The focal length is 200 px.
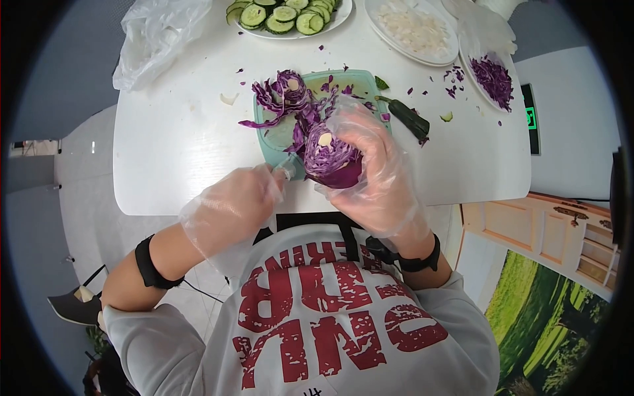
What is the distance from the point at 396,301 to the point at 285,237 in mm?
234

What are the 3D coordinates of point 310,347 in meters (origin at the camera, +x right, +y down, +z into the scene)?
(-0.005, 0.142, 0.154)

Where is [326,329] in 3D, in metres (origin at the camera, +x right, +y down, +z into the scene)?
(0.010, 0.133, 0.174)

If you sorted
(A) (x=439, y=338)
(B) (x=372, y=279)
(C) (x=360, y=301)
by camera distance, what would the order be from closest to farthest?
(A) (x=439, y=338)
(C) (x=360, y=301)
(B) (x=372, y=279)

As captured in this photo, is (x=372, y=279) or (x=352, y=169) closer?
(x=352, y=169)

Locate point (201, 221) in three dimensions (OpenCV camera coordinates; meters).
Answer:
(-0.114, 0.024, 0.178)

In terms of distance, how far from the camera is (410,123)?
254 millimetres

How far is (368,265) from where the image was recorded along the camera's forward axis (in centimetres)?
32.9

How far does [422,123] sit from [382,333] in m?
0.27

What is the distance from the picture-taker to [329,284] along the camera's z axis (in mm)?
235

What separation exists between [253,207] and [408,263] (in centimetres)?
21.4

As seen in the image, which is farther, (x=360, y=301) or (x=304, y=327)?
(x=360, y=301)

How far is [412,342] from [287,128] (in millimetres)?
298

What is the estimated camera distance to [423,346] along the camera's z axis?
137 mm

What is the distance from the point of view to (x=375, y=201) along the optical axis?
0.655 feet

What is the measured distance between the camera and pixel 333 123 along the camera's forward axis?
18.9 cm

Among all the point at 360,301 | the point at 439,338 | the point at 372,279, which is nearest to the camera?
the point at 439,338

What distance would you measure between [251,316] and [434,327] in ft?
0.68

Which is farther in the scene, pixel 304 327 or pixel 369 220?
pixel 369 220

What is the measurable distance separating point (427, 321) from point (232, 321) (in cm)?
23.0

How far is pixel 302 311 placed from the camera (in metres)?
0.20

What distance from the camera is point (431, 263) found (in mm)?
233

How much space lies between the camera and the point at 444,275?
271 mm
